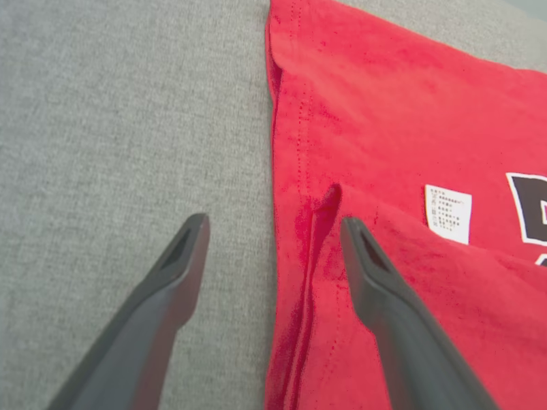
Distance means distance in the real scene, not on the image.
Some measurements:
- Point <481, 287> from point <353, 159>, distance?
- Approximately 84 millimetres.
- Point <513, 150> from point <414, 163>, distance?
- Approximately 84 millimetres.
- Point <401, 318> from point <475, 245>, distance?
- Approximately 121 millimetres.
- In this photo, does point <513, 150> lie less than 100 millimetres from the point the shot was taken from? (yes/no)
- no
